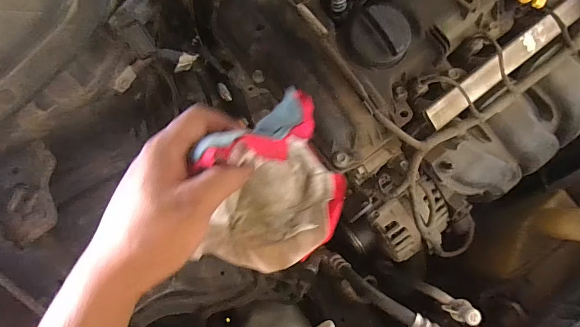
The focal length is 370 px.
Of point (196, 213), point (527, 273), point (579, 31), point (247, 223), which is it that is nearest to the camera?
point (196, 213)

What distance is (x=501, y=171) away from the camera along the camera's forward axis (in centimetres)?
45.5

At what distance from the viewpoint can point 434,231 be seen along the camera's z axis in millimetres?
509

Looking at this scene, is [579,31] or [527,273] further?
[527,273]

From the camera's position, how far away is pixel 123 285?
21.7 cm

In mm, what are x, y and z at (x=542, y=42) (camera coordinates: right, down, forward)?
(300, -144, 438)

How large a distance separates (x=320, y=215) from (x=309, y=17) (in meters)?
0.227

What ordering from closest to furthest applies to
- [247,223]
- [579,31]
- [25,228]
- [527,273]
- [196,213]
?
[196,213] → [247,223] → [25,228] → [579,31] → [527,273]

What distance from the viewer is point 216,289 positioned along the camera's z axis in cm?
52.1

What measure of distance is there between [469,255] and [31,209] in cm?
61.0

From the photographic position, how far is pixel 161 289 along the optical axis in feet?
1.524

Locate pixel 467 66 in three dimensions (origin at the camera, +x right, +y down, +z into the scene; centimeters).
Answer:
(21.5, -11.7, 44.6)

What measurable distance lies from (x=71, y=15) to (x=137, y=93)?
0.148 metres

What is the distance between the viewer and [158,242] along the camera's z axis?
21.9 centimetres

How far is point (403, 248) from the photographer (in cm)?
50.8

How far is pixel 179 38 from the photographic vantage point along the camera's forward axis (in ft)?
1.967

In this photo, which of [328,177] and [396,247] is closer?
[328,177]

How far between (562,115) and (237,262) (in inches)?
17.69

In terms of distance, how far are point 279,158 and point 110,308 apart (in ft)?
0.467

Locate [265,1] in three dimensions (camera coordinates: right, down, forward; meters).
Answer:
(-0.027, -0.179, 0.409)

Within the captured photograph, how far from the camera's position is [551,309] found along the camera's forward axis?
1.525ft

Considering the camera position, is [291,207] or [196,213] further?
[291,207]

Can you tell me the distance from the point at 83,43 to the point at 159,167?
17.4 cm
